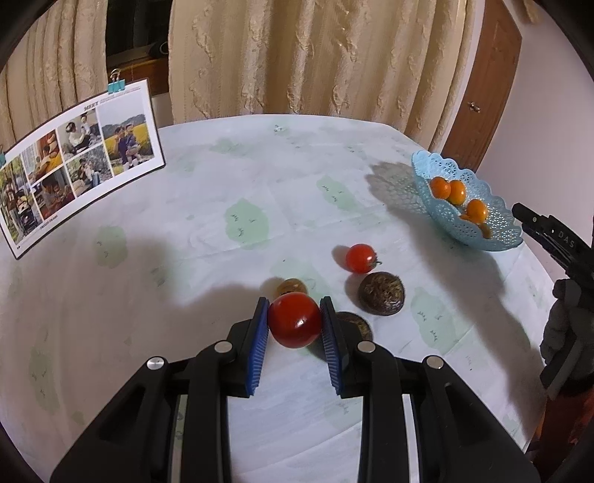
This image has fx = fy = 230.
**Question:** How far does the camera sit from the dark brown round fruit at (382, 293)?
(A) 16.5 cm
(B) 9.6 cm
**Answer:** A

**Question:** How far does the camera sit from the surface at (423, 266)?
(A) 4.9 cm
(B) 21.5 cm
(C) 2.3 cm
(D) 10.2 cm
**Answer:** B

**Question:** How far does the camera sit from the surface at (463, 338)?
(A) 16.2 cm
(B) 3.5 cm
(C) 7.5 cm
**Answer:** A

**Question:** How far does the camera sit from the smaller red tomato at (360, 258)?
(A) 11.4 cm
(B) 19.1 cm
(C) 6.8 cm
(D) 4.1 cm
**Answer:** B

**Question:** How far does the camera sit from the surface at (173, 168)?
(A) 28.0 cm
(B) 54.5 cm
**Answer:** A

